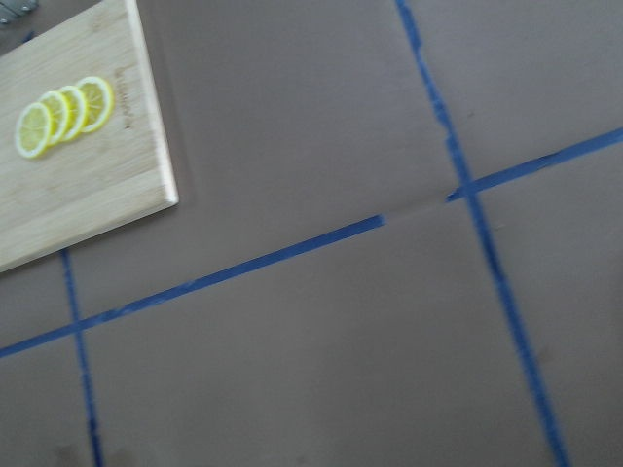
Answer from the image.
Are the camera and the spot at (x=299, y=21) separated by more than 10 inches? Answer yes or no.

yes

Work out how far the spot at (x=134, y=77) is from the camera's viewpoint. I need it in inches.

17.8 inches

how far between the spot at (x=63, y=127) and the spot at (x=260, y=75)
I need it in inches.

8.3 inches

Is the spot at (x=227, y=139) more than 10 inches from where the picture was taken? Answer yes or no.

yes

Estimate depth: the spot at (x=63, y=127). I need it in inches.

18.1 inches

